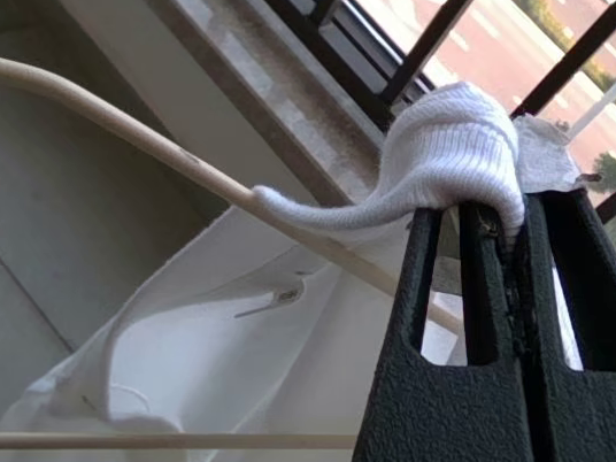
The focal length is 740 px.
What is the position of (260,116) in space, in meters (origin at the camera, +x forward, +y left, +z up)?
(0.835, 0.049, 0.125)

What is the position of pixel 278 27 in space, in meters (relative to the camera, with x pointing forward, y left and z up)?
(0.851, 0.031, 0.230)

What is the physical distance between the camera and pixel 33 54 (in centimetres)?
109.7

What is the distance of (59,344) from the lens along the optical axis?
93.2 cm

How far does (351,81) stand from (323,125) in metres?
0.064

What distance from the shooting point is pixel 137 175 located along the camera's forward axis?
3.473ft

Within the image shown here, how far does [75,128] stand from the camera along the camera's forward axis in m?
1.088

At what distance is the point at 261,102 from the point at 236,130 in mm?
41

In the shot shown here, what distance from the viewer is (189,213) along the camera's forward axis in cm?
103.8

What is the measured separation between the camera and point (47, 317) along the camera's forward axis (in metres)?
0.938

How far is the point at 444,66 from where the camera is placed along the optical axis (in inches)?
30.07

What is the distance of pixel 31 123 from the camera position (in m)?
1.051

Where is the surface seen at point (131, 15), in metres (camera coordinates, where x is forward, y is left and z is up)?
(0.887, 0.199, 0.248)

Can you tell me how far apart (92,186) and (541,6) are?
0.639 meters

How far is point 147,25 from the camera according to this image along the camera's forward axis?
34.39 inches
